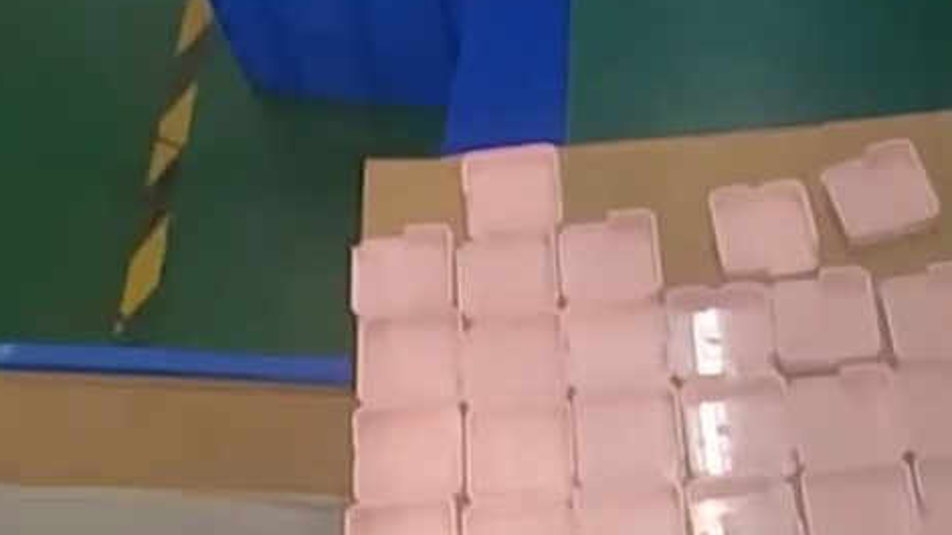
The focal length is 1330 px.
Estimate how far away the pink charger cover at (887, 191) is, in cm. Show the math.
Edge pixels: (833, 210), (926, 169)
Real span ≈ 6.2 cm
Span in the image = √((926 - 833)² + (210 - 169)²) = 102 px
Distance from the camera = focal length × real span / span in the image = 1330 × 6.2 / 102 = 80.8 cm
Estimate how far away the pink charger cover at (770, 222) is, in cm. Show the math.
Edge pixels: (712, 228), (817, 228)
Real span ≈ 6.3 cm
Span in the image = 817 - 712 = 105 px
Distance from the camera = focal length × real span / span in the image = 1330 × 6.3 / 105 = 79.8 cm
